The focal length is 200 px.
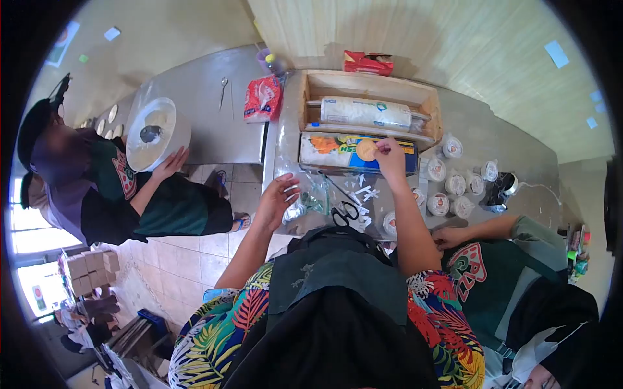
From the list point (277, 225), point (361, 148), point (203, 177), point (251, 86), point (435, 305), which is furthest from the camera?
point (203, 177)

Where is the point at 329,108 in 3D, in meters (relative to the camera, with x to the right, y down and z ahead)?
(0.039, -0.262, 0.500)

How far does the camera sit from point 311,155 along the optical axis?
516 mm

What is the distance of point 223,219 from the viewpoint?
1.150 m

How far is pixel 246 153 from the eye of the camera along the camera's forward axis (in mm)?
671

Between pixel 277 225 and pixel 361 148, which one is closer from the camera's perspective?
pixel 277 225

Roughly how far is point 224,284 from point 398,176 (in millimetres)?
451

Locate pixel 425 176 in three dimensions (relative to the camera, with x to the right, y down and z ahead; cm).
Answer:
(36.7, -9.4, 59.0)

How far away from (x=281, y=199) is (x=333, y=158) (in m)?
0.176

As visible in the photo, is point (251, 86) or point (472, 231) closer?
point (472, 231)

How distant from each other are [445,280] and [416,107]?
0.560 m

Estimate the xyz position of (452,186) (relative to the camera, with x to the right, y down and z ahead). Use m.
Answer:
(0.443, -0.059, 0.532)

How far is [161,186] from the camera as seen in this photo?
63.5cm

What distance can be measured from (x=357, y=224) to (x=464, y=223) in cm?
48.9

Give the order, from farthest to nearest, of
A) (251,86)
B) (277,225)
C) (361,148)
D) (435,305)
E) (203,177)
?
(203,177) > (251,86) > (361,148) > (277,225) > (435,305)

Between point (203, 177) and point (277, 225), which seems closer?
point (277, 225)

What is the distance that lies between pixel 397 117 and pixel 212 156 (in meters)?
0.696

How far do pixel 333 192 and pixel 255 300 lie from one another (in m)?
0.438

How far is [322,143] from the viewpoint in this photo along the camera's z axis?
1.698 feet

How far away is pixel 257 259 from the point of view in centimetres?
40.7

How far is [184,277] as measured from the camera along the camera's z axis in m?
1.440

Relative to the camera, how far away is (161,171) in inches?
18.94

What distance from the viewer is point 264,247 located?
416 millimetres
